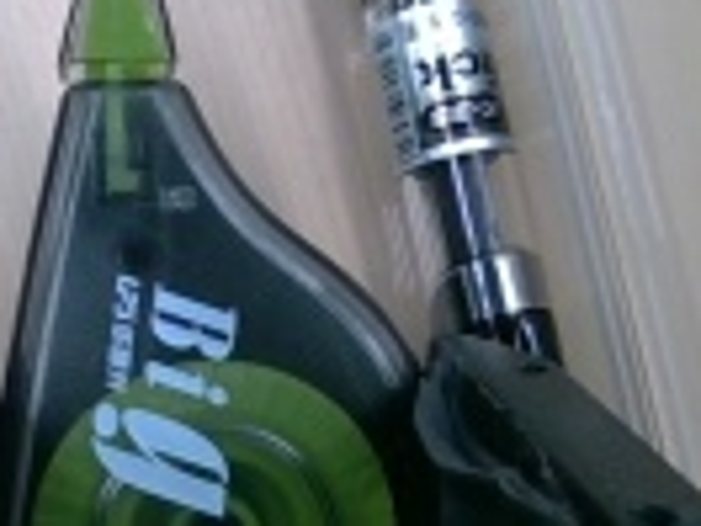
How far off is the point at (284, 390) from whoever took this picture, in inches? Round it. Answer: around 4 inches
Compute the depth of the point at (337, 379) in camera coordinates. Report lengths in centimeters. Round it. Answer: around 9 centimeters
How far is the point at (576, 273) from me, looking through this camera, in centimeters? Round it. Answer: around 13 centimeters
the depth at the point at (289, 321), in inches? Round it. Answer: around 4 inches
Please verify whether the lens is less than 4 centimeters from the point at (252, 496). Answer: no
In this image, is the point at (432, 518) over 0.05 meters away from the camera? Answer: yes
